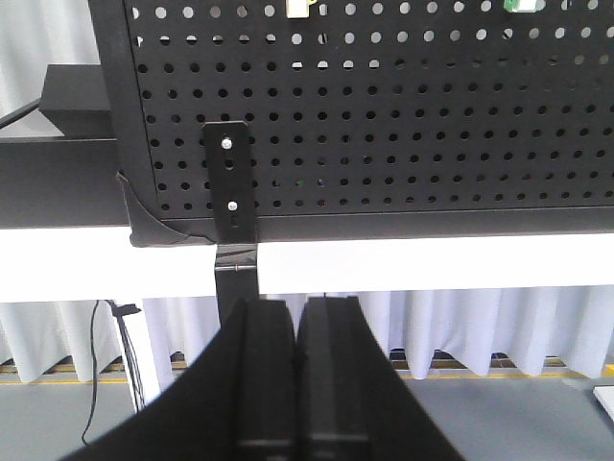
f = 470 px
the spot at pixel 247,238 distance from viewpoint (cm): 35.8
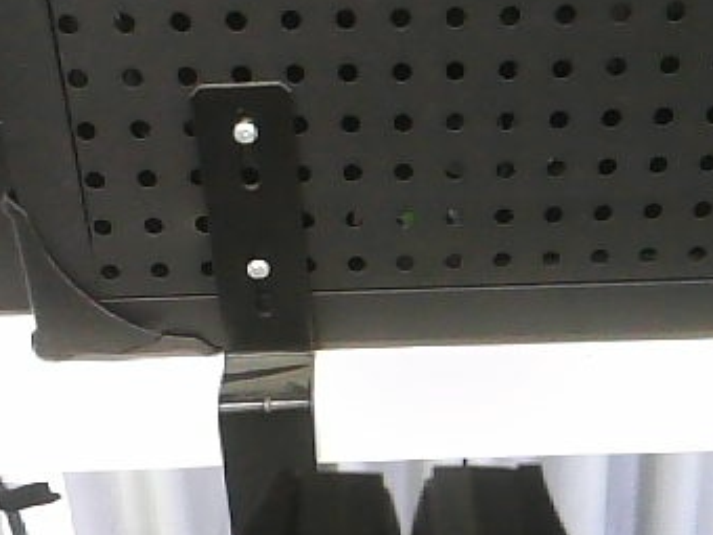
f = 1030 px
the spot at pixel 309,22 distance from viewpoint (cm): 30.9
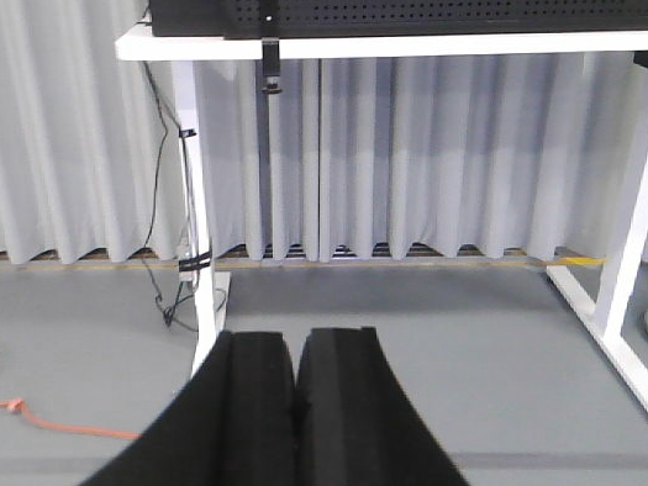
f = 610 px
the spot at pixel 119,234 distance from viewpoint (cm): 191.5
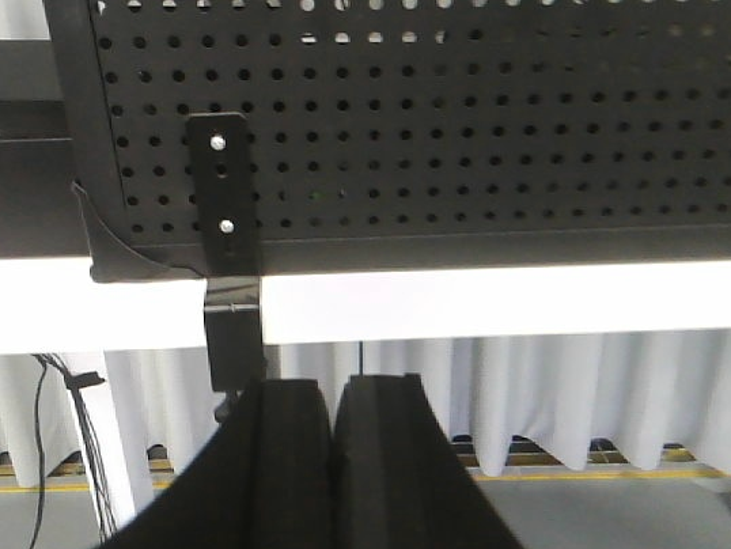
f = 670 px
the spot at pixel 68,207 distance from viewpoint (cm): 38.3
